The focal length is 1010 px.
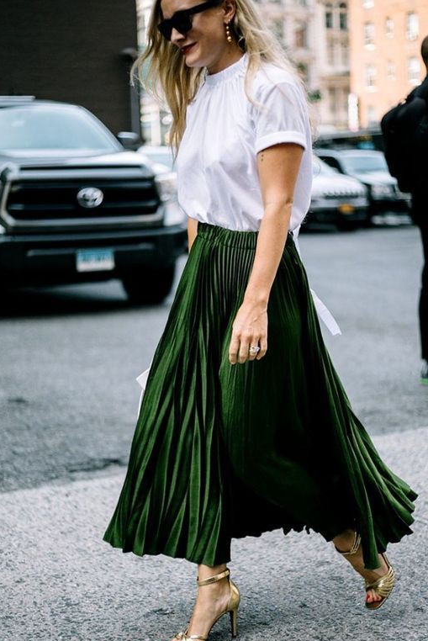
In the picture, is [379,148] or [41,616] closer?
[41,616]

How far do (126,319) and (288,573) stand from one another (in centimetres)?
592

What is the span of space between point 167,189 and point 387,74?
6451 cm

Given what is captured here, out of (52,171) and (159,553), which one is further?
(52,171)

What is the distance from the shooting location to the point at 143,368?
6769mm

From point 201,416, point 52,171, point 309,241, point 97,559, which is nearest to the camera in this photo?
point 201,416

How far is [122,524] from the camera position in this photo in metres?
2.65

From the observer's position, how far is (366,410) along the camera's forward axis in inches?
219

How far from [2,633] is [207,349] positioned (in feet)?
3.22

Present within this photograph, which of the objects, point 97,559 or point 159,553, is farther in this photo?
point 97,559

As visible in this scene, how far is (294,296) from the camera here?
263cm

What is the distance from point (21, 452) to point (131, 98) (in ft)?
48.5

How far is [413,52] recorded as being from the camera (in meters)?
68.2

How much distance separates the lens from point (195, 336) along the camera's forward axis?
2637 mm

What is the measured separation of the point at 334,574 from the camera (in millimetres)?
3187

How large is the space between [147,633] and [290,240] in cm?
114

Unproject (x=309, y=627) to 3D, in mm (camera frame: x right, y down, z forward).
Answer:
(263, 844, 2780)

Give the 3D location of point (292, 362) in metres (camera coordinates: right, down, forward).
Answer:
(0.20, 0.11, 2.59)

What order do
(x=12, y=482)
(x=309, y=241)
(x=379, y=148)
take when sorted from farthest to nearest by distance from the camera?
(x=379, y=148), (x=309, y=241), (x=12, y=482)

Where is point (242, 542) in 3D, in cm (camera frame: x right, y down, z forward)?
(10, 77, 351)

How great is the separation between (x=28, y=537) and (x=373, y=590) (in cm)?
137

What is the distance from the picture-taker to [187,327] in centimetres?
265

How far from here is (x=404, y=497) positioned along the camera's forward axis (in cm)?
283
